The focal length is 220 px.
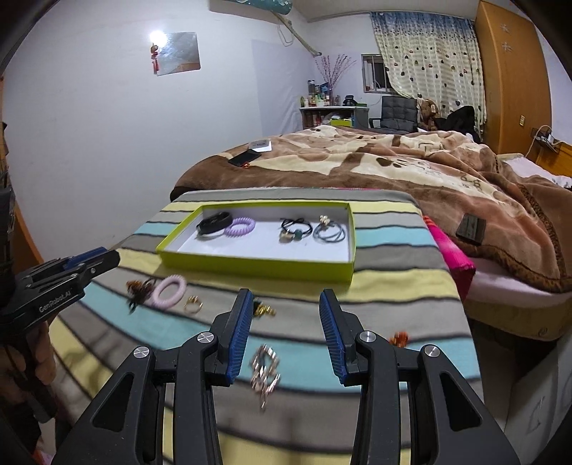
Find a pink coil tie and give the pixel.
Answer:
(170, 292)

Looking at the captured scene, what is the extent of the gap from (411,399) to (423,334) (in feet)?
0.49

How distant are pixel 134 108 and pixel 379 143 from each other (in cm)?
160.7

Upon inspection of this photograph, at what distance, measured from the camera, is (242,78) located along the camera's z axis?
1.62 metres

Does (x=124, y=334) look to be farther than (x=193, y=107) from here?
No

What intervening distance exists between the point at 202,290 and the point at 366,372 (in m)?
0.24

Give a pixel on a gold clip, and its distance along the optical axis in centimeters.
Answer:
(265,309), 22.5 centimeters

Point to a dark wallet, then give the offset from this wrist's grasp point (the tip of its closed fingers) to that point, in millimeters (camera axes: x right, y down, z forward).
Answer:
[472,227], offset (491, -69, 289)

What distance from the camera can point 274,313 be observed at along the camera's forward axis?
0.22 metres

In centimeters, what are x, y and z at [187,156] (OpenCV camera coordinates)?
(-76.4, -66.0, 152.9)

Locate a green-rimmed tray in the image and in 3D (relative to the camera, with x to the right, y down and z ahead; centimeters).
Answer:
(257, 267), at (-3.1, 3.1, 25.6)

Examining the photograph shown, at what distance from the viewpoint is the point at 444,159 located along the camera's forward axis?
0.79m

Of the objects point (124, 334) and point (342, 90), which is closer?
point (124, 334)

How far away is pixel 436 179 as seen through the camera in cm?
62.4

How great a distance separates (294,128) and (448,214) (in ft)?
7.61

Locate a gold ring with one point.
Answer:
(193,305)

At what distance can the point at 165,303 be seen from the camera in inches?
9.46

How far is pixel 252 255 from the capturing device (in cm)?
30.7

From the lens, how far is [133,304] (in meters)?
0.24

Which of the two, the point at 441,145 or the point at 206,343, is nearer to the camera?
the point at 206,343

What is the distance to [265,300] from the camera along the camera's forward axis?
23.8 cm

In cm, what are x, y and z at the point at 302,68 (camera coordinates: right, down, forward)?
(23.3, -215.9, 214.5)
